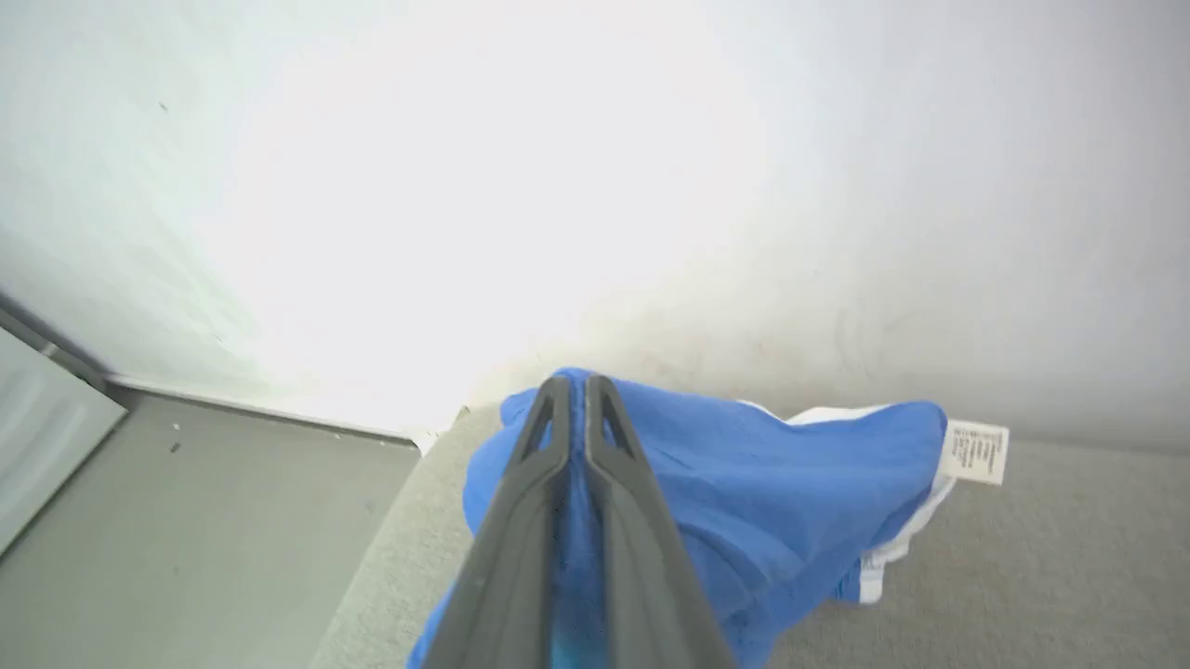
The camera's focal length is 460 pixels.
### Looking at this photo, what's the depth of the small white label, in cm?
21.1cm

### 6cm: is the small white label wider than that? True or false?
False

